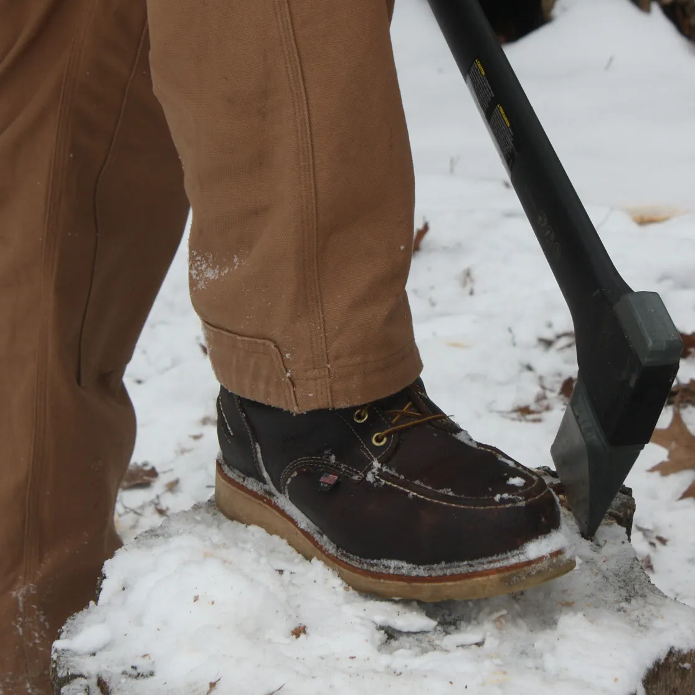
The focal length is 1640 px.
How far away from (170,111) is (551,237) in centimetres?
51

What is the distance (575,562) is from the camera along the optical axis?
1989mm

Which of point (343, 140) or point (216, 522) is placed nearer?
point (343, 140)

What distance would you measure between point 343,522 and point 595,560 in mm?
376

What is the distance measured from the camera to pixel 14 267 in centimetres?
247

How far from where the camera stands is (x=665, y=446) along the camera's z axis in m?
3.77

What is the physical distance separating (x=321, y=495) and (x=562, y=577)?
13.3 inches

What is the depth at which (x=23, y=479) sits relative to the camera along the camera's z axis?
2.54m

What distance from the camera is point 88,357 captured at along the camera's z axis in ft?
8.76

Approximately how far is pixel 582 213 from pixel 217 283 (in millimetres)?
468

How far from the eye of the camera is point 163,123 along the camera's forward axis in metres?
2.59

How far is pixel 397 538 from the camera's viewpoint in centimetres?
204

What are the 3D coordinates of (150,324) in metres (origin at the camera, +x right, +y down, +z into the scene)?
(-0.63, -0.07, 5.26)

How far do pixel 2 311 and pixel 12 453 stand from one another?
0.22 meters

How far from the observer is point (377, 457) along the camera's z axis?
2163 millimetres

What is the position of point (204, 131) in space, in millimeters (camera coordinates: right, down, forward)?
(-166, -251, 1906)

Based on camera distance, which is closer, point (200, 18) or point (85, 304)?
point (200, 18)

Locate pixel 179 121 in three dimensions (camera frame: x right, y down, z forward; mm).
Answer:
(-202, -272, 1976)

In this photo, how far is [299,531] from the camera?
7.53 ft

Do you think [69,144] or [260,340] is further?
[69,144]

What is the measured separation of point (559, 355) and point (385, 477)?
91.5 inches
